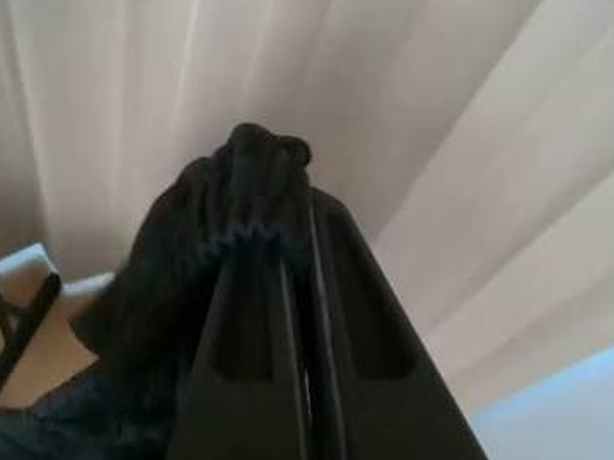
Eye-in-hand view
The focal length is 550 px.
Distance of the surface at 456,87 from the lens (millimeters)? approx. 647 millimeters
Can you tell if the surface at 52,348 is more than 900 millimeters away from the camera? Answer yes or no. yes
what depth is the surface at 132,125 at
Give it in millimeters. approx. 880 millimeters
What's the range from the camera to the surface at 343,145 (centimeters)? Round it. approx. 76 centimeters
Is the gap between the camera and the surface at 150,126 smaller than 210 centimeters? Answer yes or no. yes
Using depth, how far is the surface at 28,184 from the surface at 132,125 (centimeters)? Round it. approx. 41 centimeters
